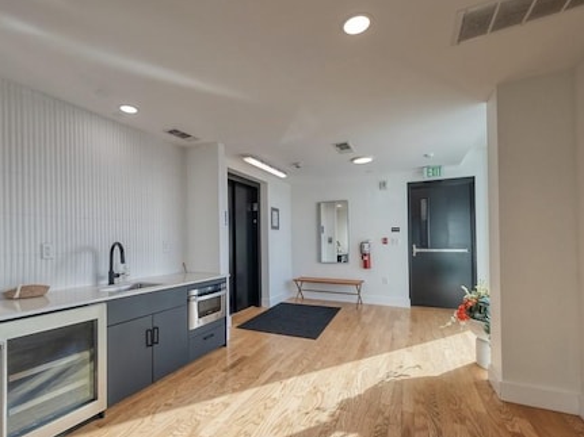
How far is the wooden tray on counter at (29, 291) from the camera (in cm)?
214.6
